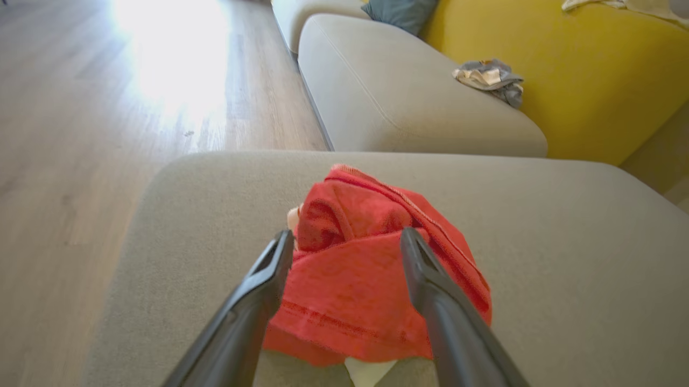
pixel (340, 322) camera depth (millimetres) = 162
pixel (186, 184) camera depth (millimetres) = 338
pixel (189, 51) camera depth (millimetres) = 1507
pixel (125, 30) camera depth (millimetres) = 1552
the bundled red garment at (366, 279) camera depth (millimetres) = 163
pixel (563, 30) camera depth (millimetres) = 728
